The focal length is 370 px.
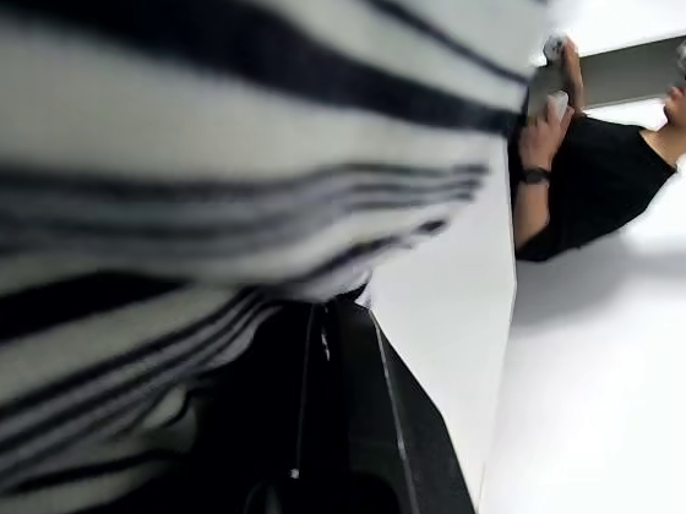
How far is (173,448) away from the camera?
67 millimetres

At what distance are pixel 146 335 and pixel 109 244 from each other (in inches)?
0.70

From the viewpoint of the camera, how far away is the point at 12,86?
58mm

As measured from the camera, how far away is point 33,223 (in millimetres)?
60

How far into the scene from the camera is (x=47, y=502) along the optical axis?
5.9cm

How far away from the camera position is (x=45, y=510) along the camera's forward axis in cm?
5.8

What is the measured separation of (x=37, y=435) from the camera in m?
0.058

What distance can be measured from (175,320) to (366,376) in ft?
0.119

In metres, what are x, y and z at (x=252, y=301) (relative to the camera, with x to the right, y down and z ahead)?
(-0.019, 0.009, 0.077)

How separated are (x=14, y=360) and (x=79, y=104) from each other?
4.4 cm

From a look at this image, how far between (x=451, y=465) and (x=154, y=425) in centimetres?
5.2

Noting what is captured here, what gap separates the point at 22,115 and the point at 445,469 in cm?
8.6

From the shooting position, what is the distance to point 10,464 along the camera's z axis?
0.186 ft

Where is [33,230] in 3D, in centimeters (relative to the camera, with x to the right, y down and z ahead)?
(-5.1, -0.4, 6.0)

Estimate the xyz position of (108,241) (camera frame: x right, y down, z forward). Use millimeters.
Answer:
(-42, -3, 65)

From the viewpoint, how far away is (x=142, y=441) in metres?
0.065

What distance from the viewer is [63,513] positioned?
0.059 m
